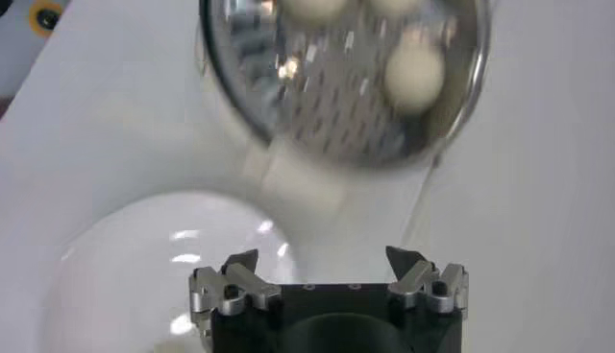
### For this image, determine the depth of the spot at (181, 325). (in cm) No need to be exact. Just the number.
42

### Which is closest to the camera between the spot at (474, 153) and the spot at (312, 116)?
spot at (312, 116)

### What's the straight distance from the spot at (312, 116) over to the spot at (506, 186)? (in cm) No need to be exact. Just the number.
35

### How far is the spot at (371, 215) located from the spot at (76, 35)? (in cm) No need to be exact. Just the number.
48

